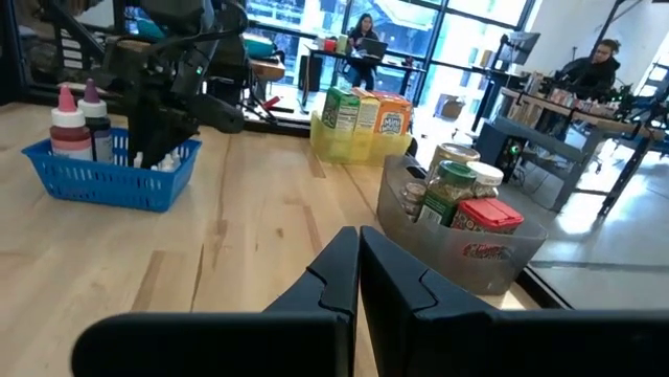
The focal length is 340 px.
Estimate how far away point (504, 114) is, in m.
3.758
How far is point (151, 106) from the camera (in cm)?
39.6
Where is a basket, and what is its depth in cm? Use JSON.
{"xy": [117, 184], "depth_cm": 36.3}
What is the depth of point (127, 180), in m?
0.361
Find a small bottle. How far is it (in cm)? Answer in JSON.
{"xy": [70, 134], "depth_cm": 35.0}
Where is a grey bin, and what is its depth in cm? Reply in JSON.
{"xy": [435, 242], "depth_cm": 33.4}
